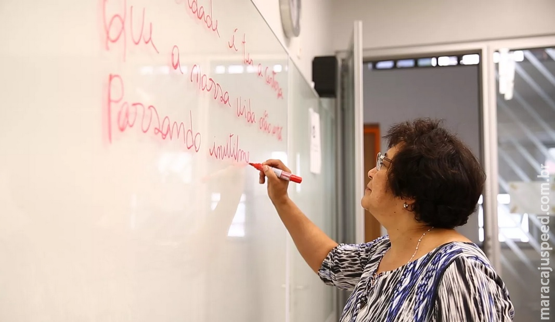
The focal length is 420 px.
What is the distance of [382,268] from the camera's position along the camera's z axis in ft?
2.84

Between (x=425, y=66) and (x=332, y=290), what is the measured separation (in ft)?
6.50

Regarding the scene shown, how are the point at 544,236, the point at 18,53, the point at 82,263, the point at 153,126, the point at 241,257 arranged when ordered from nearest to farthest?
the point at 18,53 → the point at 82,263 → the point at 153,126 → the point at 241,257 → the point at 544,236

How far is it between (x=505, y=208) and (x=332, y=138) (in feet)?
3.05

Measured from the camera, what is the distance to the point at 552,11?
2.06 meters

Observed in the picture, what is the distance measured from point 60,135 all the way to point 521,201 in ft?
7.43

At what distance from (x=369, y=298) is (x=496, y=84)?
1.79 meters

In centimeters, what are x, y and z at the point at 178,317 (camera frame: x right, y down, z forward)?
(-14, 22, 60)

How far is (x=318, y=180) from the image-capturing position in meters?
1.72

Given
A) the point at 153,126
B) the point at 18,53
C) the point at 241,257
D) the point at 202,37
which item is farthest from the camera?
the point at 241,257

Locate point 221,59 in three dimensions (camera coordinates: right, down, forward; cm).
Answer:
(-10, -18, 74)

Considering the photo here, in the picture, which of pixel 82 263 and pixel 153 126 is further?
pixel 153 126

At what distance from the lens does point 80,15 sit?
0.40 meters

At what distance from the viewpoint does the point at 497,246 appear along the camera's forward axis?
81.1 inches

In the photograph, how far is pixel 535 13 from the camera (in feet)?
6.83

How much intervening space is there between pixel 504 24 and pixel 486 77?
0.27 metres

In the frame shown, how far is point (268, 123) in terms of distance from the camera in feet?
3.32

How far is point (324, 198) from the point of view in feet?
6.18

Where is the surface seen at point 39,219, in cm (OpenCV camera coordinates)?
(-20, 5, 35)

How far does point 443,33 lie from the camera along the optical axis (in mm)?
2188

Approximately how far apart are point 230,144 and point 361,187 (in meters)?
0.87

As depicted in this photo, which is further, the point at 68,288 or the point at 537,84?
the point at 537,84

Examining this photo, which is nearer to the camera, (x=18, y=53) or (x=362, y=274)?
(x=18, y=53)
